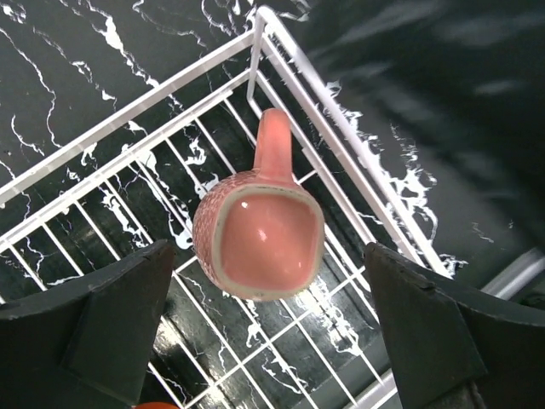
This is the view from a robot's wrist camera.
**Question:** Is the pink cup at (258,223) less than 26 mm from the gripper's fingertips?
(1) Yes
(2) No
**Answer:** 1

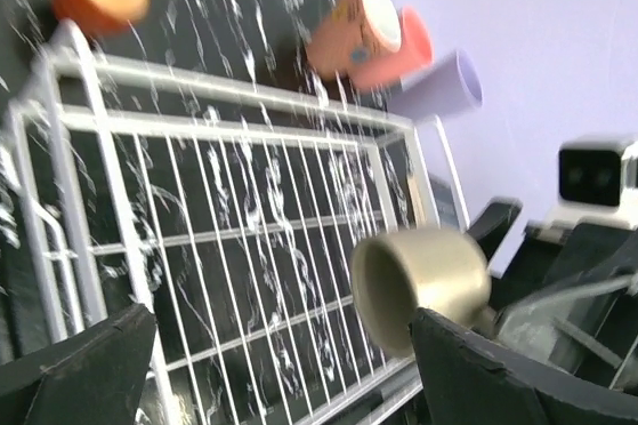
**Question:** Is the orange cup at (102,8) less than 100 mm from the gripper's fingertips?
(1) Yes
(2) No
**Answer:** 2

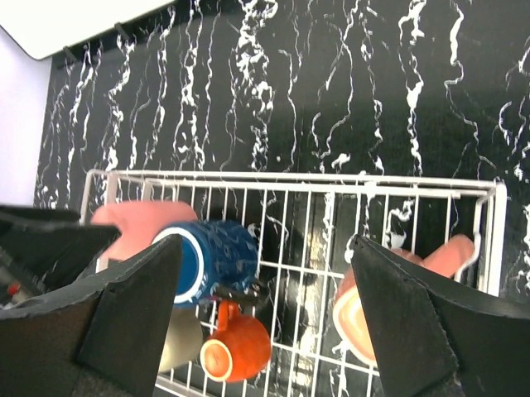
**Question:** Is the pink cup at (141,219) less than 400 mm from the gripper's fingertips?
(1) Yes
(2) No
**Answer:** 1

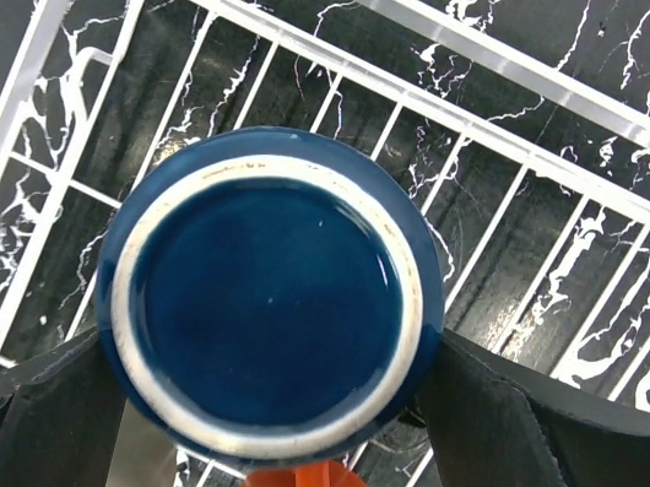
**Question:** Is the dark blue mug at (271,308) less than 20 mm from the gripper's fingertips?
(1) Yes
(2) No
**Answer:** 2

